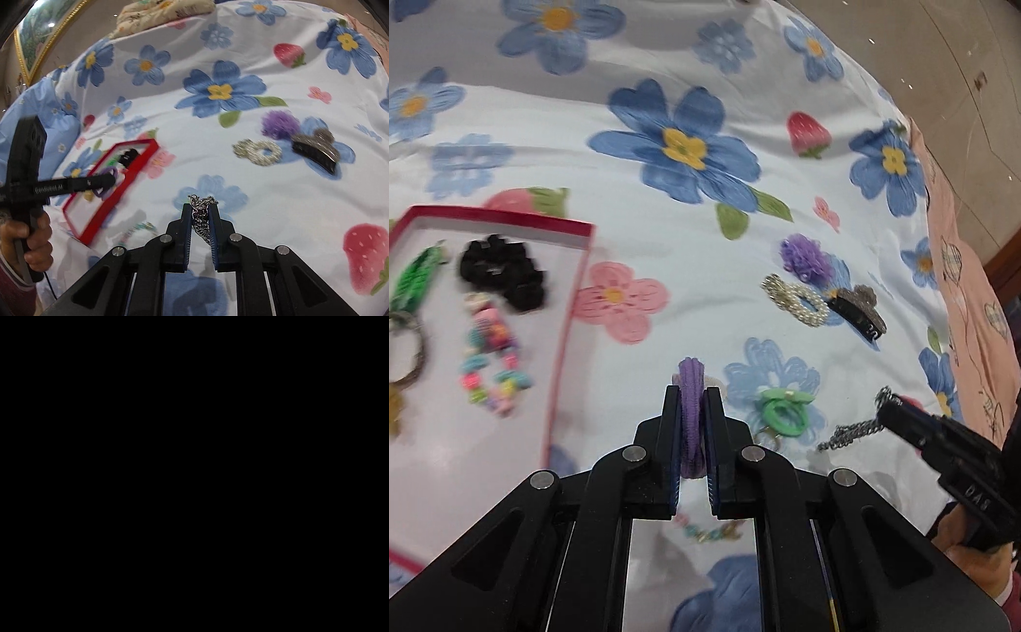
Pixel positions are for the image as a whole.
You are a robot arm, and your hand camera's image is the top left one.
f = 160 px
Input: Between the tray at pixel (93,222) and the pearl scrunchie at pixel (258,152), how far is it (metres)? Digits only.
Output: 0.312
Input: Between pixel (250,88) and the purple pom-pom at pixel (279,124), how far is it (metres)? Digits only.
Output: 0.213
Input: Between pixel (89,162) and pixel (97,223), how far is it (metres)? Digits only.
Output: 0.316
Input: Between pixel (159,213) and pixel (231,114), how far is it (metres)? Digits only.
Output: 0.260
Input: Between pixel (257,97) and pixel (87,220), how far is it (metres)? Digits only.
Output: 0.507
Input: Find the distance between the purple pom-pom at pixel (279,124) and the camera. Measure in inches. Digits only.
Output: 9.5
